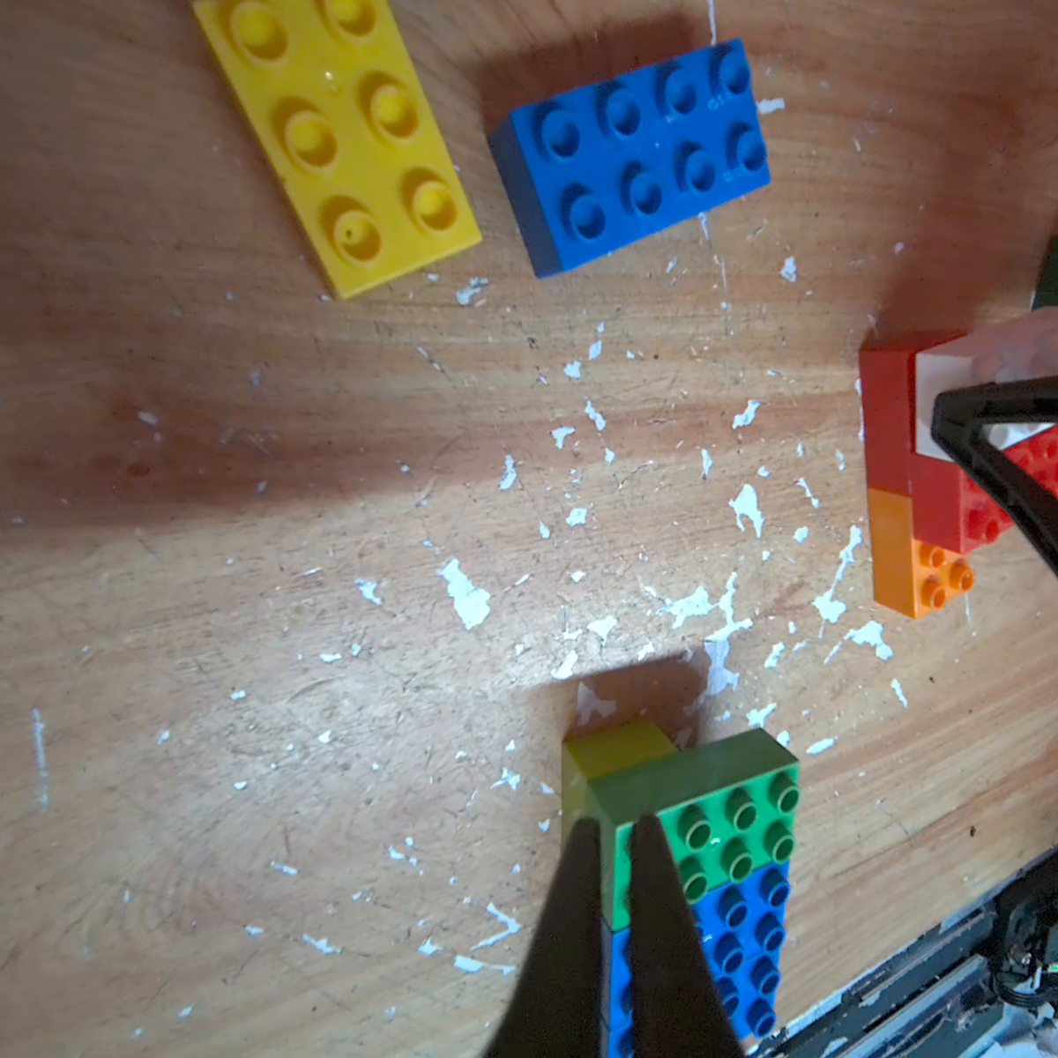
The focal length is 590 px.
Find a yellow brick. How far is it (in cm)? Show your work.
Location: (316, 63)
Edges: (264, 152), (420, 87)
Size in pixels = √((420 - 264)² + (152 - 87)²) = 169 px
True size ≈ 3.1 cm
Distance = focal length · true size / size in pixels = 590 · 3.1 / 169 = 10.8 cm
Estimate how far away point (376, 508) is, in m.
0.147
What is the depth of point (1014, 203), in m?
0.229
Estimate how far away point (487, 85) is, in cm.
13.8
